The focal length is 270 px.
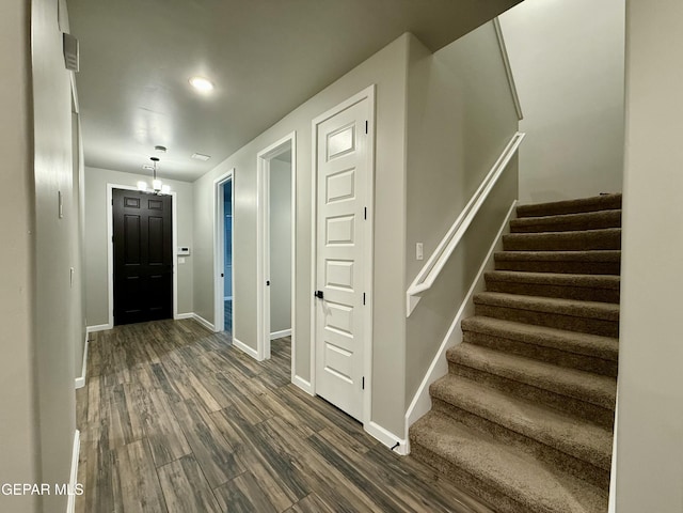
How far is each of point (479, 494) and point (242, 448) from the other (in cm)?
144

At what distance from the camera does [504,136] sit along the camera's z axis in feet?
9.88

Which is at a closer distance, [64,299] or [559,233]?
[64,299]

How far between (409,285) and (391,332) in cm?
34

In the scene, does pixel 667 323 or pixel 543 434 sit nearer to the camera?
pixel 667 323

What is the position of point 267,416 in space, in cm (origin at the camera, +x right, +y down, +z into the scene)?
(-59, 127, 217)

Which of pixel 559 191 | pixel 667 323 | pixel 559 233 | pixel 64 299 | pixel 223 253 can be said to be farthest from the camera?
pixel 223 253

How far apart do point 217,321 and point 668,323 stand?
4.78 meters

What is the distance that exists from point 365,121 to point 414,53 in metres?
0.50

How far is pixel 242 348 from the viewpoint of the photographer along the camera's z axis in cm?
357

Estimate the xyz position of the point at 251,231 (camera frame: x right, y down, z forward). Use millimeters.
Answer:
(-1130, -314, 3414)

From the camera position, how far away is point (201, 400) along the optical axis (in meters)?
2.41

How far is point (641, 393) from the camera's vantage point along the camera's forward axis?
3.26ft

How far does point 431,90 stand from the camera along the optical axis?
1.95 meters

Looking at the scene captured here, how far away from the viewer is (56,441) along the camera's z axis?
3.39 feet

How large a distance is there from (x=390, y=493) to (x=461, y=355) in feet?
3.30

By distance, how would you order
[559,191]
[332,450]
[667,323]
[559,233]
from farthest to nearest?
[559,191]
[559,233]
[332,450]
[667,323]

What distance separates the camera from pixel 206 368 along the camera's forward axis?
3061 millimetres

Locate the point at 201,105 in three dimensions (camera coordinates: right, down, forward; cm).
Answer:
(-132, -142, 256)

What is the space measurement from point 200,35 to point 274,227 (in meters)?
2.51

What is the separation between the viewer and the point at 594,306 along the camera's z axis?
5.99ft

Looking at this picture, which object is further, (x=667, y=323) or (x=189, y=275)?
(x=189, y=275)

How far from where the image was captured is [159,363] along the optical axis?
3162 millimetres
